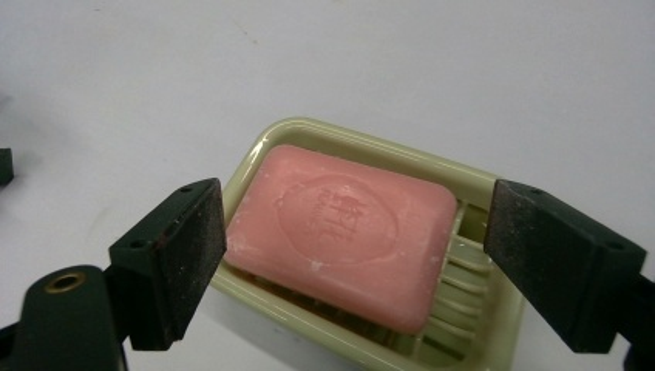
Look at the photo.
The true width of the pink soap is 2.0 inches.
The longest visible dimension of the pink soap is 2.9 inches.
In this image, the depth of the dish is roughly 4.7 inches.
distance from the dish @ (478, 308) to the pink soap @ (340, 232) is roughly 2.2 inches
